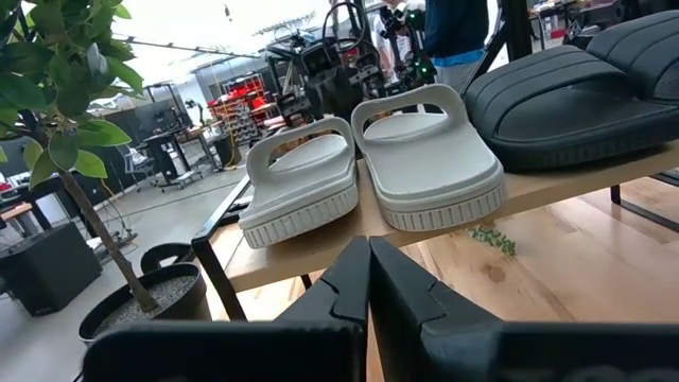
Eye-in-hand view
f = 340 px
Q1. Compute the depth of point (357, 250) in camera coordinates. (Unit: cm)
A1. Roughly 9.1 centimetres from the viewpoint.

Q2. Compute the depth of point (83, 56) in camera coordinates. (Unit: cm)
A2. Roughly 23.8 centimetres from the viewpoint.

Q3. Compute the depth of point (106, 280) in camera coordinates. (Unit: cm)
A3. Roughly 333.5 centimetres from the viewpoint.

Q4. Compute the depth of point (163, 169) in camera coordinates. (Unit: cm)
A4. Roughly 623.4 centimetres from the viewpoint.

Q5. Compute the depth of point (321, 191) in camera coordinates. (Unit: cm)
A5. Roughly 22.7 centimetres from the viewpoint.

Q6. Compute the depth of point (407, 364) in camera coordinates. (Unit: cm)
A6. Roughly 6.7 centimetres from the viewpoint.

